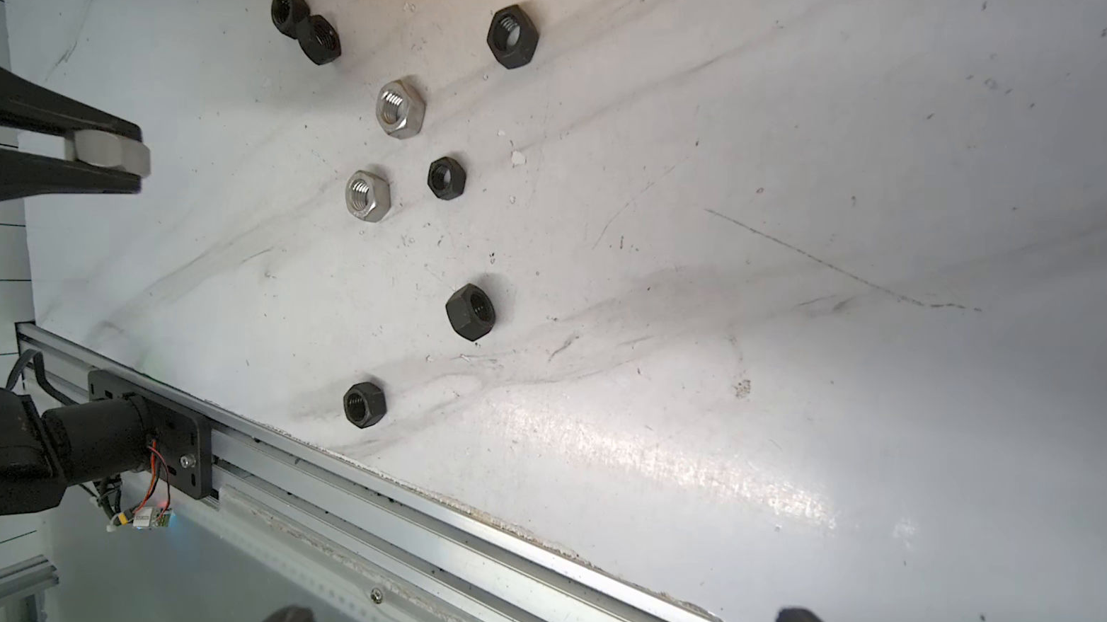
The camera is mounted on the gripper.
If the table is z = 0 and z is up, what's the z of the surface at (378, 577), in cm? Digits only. 0.0
